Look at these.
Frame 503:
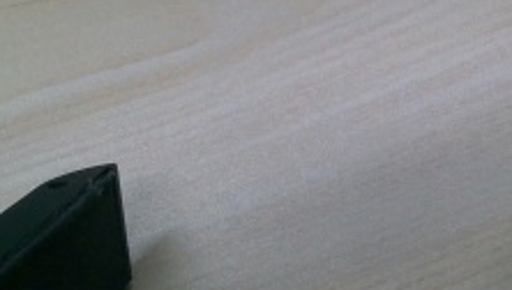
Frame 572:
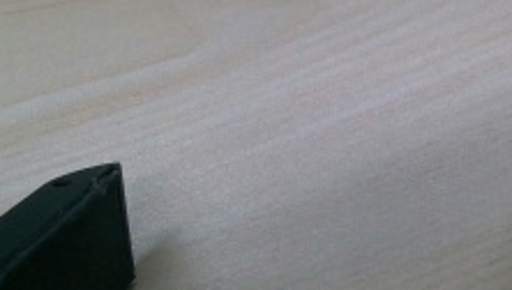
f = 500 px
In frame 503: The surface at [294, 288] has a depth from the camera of 0.099 m.
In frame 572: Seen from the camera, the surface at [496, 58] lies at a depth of 0.121 m.
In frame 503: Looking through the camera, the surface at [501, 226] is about 0.099 m away.
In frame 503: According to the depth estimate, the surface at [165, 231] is 0.108 m from the camera.
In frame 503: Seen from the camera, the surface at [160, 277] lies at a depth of 0.103 m.
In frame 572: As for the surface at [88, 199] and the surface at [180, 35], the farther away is the surface at [180, 35].
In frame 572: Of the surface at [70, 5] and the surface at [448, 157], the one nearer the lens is the surface at [448, 157].
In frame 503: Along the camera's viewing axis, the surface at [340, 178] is 0.109 m out.
